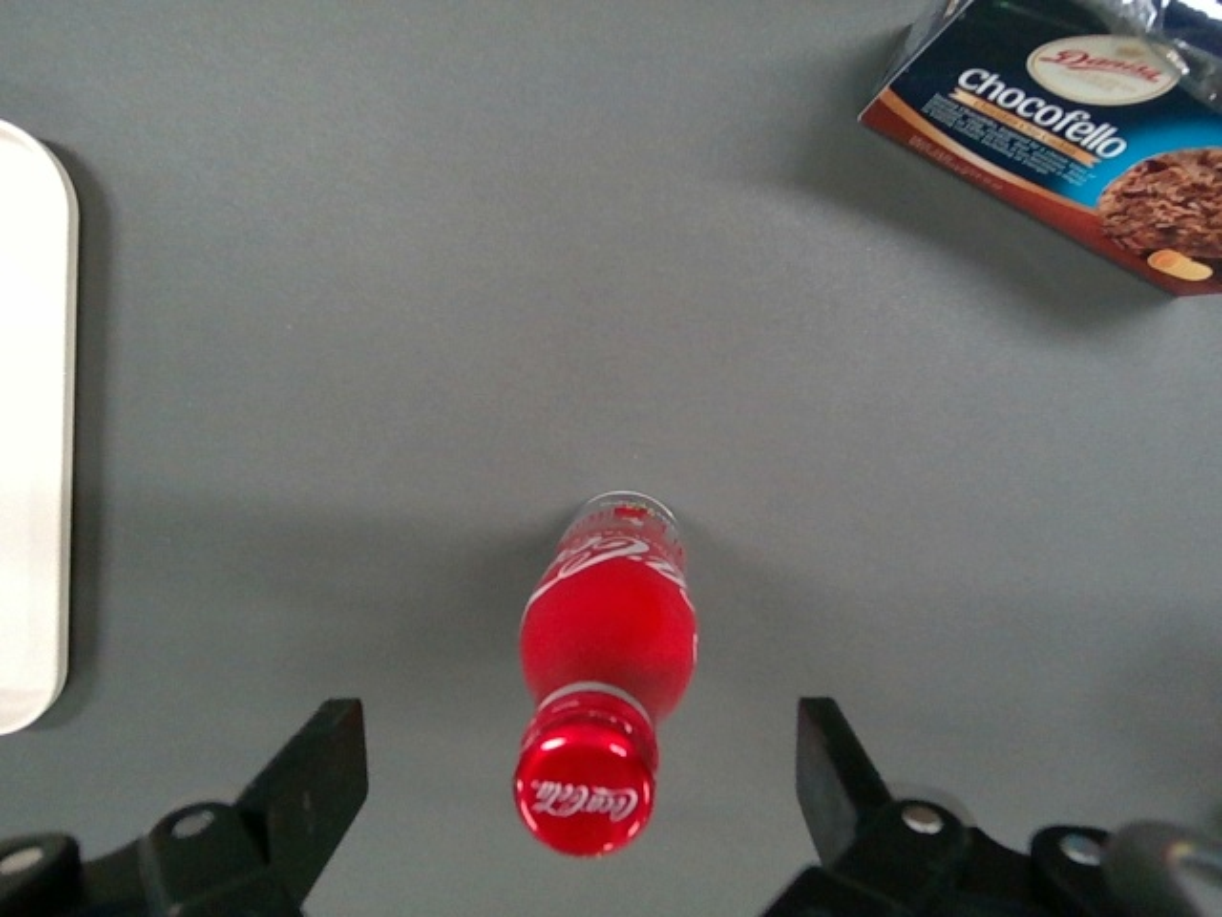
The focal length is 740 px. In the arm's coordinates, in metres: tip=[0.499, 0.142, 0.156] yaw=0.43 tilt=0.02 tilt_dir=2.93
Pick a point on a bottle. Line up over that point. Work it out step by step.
Bottle: pixel (610, 648)
Where the gripper would land: (573, 712)
Offset right in the image: about 0.006 m
Offset up in the image: about 0.002 m
Image right, in the arm's axes = (cos(yaw), sin(yaw)) = (cos(0.43), sin(0.43)) = (0.909, 0.417)
Image up, in the arm's axes = (-sin(yaw), cos(yaw)) = (-0.417, 0.909)
Move = offset right * image right + offset up * image up = 0.006 * (0.909, 0.417) + 0.002 * (-0.417, 0.909) = (0.005, 0.004) m
Target = tip + move = (0.499, 0.142) + (0.005, 0.004) = (0.504, 0.146) m
Distance to move = sqrt(0.005^2 + 0.004^2) = 0.006 m
Already lined up (within 0.02 m)? 0.006 < 0.02, so yes
